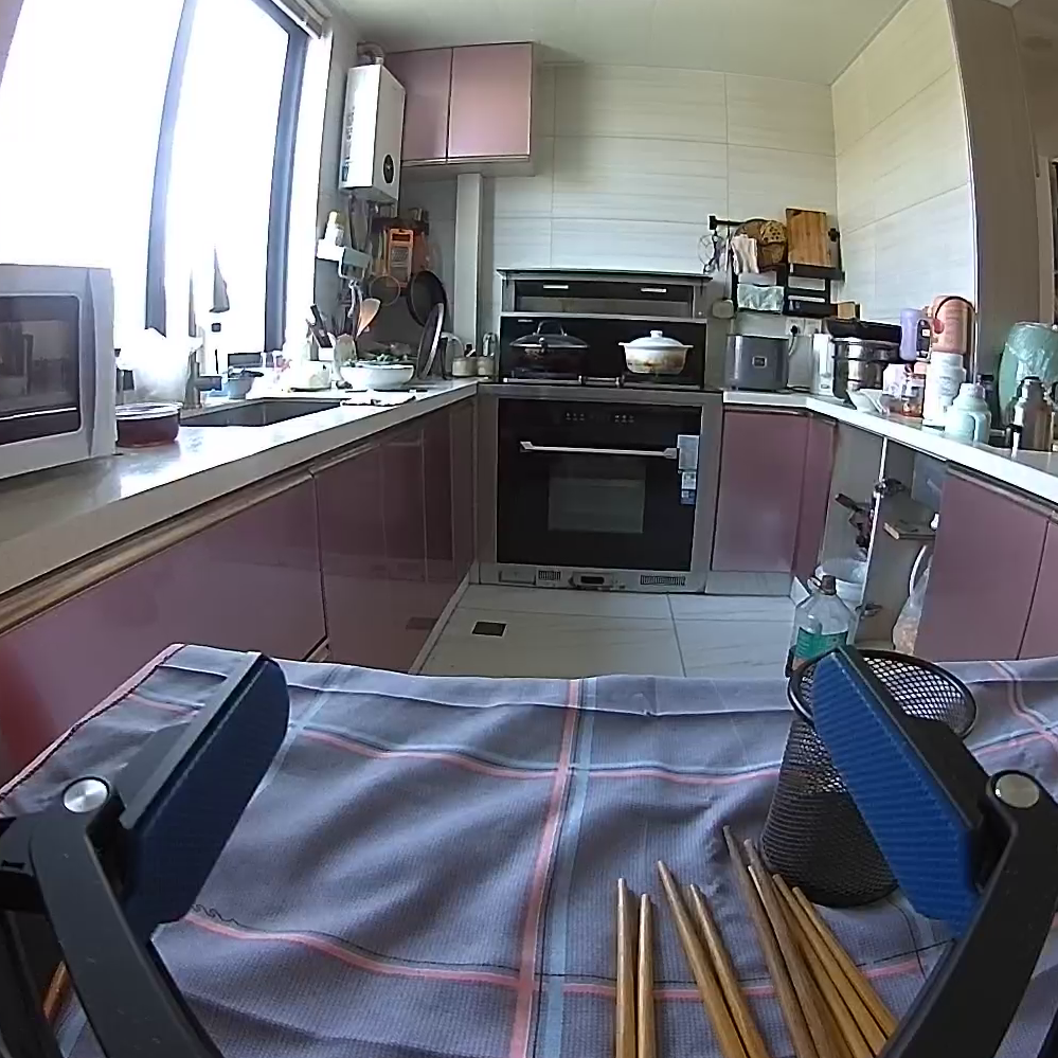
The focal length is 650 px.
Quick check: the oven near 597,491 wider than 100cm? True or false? false
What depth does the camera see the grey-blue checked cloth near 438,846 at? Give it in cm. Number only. 27.1
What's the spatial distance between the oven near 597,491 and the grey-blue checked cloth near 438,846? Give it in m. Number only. 2.208
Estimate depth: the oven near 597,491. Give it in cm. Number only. 246.4
